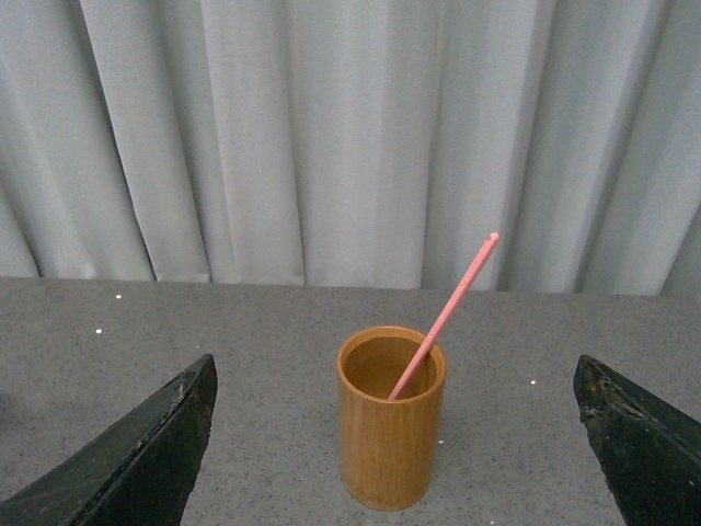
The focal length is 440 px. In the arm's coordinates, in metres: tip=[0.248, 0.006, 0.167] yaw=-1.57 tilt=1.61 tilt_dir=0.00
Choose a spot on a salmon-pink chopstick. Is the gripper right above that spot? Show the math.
Salmon-pink chopstick: at (490, 243)
Where the gripper would land: below the image
Error right in the image: about 0.088 m
Error up in the image: about 0.203 m
Image right, in the arm's axes = (cos(yaw), sin(yaw)) = (cos(-1.57), sin(-1.57)) = (0.001, -1.000)
Image up, in the arm's axes = (-sin(yaw), cos(yaw)) = (1.000, 0.001)
Move = error right * image right + error up * image up = 0.088 * (0.001, -1.000) + 0.203 * (1.000, 0.001) = (0.203, -0.088) m
Target = tip + move = (0.248, 0.006) + (0.203, -0.088) = (0.451, -0.082) m
Distance to move = sqrt(0.203^2 + (-0.088)^2) = 0.221 m
Lined up (within 0.02 m)? 0.221 >= 0.02, so no
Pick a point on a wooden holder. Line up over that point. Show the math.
Wooden holder: at (388, 437)
Where the gripper would land: below the image
Error right in the image: about 0.012 m
Error up in the image: about 0.133 m
Image right, in the arm's axes = (cos(yaw), sin(yaw)) = (cos(-1.57), sin(-1.57)) = (0.001, -1.000)
Image up, in the arm's axes = (-sin(yaw), cos(yaw)) = (1.000, 0.001)
Move = error right * image right + error up * image up = 0.012 * (0.001, -1.000) + 0.133 * (1.000, 0.001) = (0.133, -0.012) m
Target = tip + move = (0.248, 0.006) + (0.133, -0.012) = (0.381, -0.006) m
Distance to move = sqrt(0.133^2 + (-0.012)^2) = 0.134 m
Lined up to begin with (within 0.02 m)? 0.134 >= 0.02, so no
